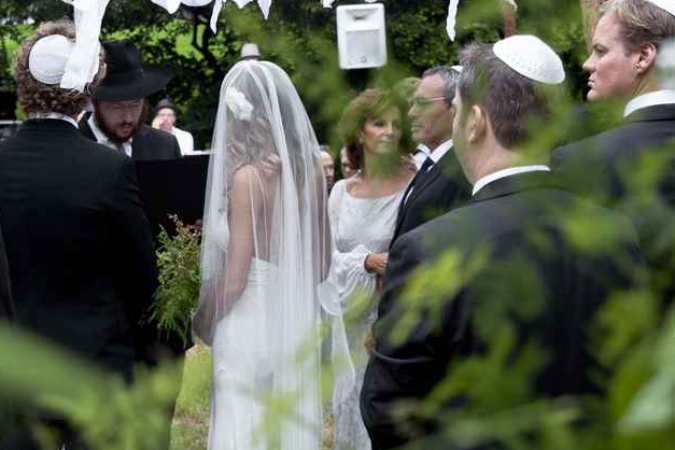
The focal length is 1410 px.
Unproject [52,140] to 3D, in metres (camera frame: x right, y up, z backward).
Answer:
(-1.01, 0.30, -4.95)

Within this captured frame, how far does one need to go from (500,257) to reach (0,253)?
109cm

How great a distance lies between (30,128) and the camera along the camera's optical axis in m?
5.01

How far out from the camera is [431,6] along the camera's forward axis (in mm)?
16715

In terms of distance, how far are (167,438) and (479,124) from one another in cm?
207

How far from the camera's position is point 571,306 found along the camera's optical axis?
7.82 feet

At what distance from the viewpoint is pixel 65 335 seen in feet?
16.3

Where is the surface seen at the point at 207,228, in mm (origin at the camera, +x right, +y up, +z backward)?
(-504, -15, -5444)

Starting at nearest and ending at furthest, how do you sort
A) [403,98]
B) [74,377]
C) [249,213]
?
[74,377]
[403,98]
[249,213]

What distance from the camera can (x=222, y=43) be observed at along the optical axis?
1787cm

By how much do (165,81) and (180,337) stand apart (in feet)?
7.88

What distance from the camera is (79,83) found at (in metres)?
4.99

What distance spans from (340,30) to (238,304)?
2066 mm

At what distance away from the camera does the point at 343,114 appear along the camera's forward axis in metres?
1.12

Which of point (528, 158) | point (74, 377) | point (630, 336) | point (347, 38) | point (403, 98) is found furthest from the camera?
point (347, 38)

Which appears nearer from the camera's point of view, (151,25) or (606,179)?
(606,179)

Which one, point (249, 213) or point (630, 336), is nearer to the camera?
point (630, 336)

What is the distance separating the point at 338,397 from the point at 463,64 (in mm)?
1539

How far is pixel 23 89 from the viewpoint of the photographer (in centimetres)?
509

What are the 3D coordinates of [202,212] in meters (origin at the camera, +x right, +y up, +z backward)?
(-0.57, 0.05, -5.91)

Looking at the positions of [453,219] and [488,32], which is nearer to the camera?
[453,219]

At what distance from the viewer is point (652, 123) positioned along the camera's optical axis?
4.03 m

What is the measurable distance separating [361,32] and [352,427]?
7.54 feet
